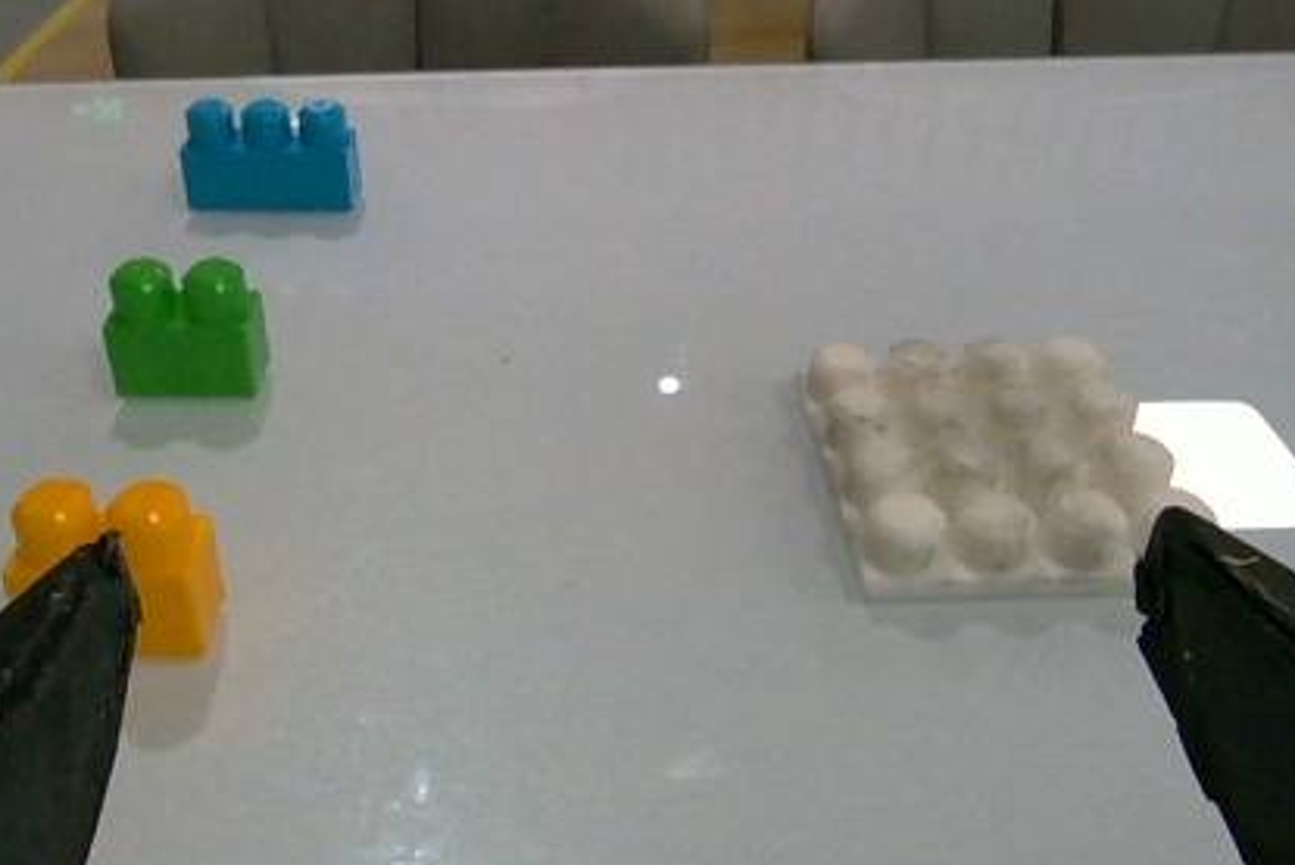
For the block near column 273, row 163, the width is 0.063 m.
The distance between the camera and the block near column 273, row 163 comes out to 0.706 m.
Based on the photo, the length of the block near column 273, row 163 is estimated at 0.101 m.
